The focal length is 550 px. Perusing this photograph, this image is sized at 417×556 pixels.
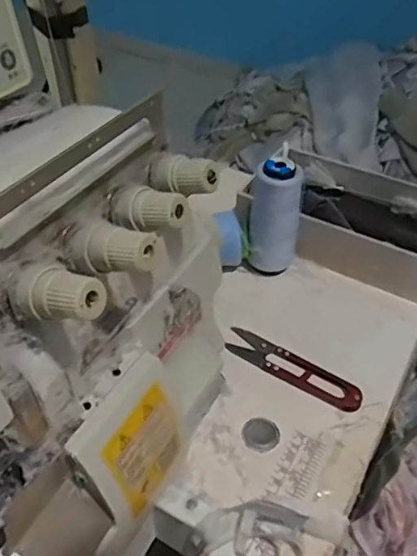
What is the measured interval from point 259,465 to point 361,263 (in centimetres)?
21.6

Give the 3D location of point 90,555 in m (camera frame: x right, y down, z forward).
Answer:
(-0.060, 0.142, 0.288)

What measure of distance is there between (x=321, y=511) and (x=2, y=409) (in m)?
0.233

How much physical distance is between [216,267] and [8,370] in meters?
0.209

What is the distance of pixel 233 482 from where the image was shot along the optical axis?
14.68 inches

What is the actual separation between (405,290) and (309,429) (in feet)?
0.557

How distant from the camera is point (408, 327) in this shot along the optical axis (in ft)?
1.565

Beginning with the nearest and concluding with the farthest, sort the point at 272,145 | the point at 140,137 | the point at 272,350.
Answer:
the point at 140,137
the point at 272,350
the point at 272,145

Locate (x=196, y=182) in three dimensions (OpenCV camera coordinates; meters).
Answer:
(-0.006, -0.048, 0.274)

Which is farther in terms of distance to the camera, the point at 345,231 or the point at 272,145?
the point at 272,145

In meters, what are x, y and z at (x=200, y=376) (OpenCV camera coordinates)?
(-0.006, 0.071, 0.400)

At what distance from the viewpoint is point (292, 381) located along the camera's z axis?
42.9 cm

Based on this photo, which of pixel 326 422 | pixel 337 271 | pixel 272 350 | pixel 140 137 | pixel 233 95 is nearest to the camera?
pixel 140 137

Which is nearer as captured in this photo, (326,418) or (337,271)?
(326,418)

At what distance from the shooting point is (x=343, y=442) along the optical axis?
15.57 inches

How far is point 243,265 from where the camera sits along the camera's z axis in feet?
1.719

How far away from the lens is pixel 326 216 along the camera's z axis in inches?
19.72

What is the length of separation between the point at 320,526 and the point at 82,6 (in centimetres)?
53.2

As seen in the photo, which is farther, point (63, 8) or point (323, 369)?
point (63, 8)

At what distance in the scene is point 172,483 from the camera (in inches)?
14.52

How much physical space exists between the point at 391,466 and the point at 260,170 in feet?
0.985

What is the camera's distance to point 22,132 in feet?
0.979

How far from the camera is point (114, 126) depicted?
259mm
